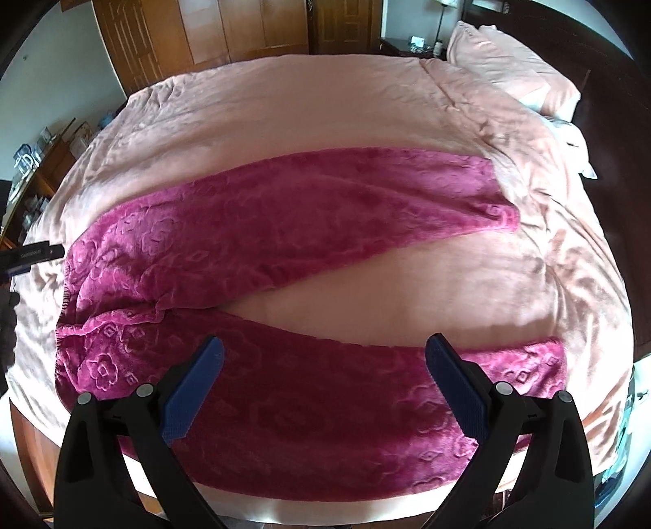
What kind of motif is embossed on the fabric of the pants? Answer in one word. Floral
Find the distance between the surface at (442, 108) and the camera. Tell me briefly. I'd estimate 68.1 cm.
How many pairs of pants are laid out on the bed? One pair
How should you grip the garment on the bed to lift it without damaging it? Gently pinch the waistband
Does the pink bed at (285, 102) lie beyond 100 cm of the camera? no
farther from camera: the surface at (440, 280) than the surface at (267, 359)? yes
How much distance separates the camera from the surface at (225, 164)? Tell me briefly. Depth: 42.0 cm.
